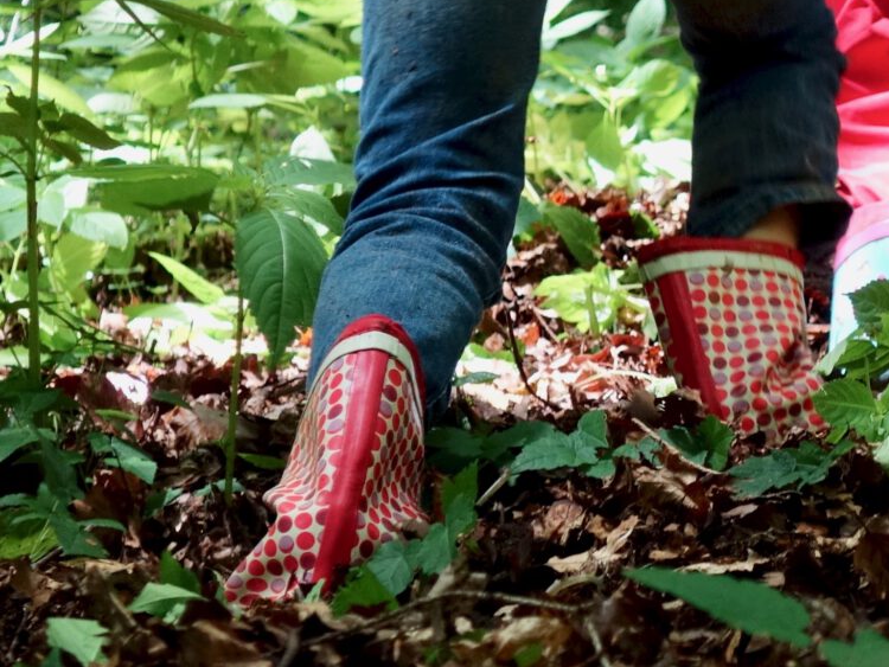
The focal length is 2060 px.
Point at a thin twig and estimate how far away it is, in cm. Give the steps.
Position in the image: (443, 596)
Edge pixels: (307, 640), (589, 603)
Apparent size = √((589 - 307)² + (640 - 603)²) = 284 px
Physical size ≈ 16.1 cm
Distance = focal length · physical size / apparent size = 2060 · 16.1 / 284 = 116.8 cm
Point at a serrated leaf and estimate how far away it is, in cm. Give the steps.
Position in the image: (734, 601)
Edge pixels: (628, 569), (806, 627)
Apparent size = √((806 - 628)² + (627 - 569)²) = 187 px
Physical size ≈ 9.3 cm
Distance = focal length · physical size / apparent size = 2060 · 9.3 / 187 = 102.4 cm
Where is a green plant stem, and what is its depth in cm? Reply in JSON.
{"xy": [33, 172], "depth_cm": 146.9}
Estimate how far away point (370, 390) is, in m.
1.400
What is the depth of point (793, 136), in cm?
170.1
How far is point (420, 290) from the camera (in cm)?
150.5
